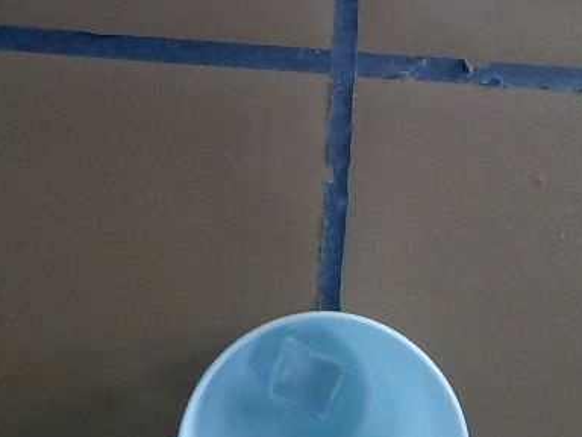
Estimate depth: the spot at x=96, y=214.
It's 0.265 m away.
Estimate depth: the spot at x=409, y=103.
It's 0.274 m away.
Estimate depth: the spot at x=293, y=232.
It's 0.270 m away.
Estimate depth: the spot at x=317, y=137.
It's 0.271 m away.
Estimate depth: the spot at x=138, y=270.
It's 0.265 m away.
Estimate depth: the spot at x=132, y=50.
It's 0.267 m away.
